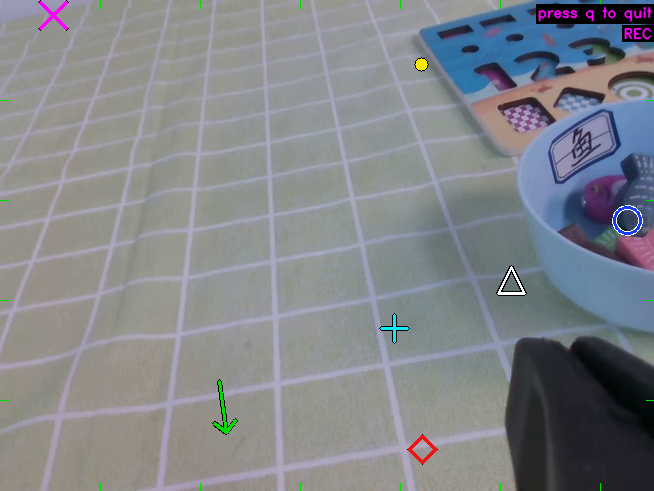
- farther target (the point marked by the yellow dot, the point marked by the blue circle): The point marked by the yellow dot.
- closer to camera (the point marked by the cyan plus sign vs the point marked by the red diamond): The point marked by the red diamond.
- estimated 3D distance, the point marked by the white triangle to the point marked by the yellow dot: 230 millimeters.
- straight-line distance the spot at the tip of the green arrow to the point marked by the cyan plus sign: 87 millimeters.
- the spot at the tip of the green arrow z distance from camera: 261 millimeters.
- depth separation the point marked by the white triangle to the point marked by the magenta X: 412 millimeters.
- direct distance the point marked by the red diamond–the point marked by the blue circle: 140 millimeters.
